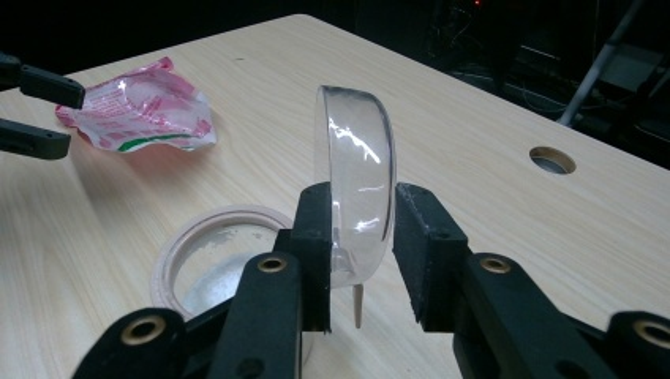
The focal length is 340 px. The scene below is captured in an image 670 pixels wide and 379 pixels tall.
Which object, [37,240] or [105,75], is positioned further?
[105,75]

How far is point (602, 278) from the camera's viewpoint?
0.28m

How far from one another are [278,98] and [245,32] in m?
0.24

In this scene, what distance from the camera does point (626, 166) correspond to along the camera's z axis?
38.7cm

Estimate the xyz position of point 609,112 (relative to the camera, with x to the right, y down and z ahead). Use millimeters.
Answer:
(1218, -338, 1510)

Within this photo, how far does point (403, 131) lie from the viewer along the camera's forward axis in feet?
1.37

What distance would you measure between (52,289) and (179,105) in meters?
0.21

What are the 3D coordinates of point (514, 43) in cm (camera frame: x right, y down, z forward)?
(77.1, -62.5, 146.2)

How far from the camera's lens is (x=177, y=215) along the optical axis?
0.31 m

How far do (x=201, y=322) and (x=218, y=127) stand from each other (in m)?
0.38

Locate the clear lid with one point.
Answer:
(356, 182)

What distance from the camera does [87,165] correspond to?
0.35 meters

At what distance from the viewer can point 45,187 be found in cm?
33.0

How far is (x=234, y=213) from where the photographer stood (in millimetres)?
196

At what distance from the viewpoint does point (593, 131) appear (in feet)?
4.79

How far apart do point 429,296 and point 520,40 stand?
1678 millimetres

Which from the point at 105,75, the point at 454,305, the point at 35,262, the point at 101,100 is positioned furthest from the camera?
the point at 105,75

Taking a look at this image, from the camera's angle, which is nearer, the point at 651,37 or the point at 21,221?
the point at 21,221
